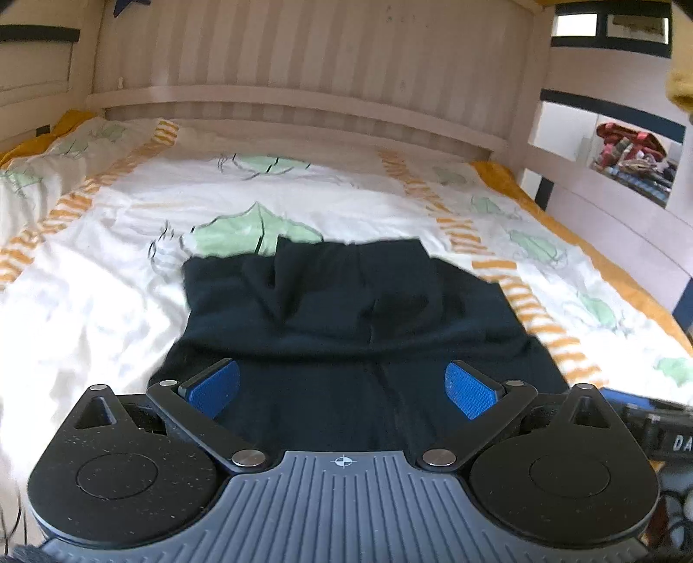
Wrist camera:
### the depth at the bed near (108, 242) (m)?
Around 0.381 metres

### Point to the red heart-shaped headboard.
I can't see the red heart-shaped headboard here.

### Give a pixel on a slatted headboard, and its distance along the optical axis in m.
(303, 56), 0.939 metres

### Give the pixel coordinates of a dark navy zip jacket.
(346, 312)

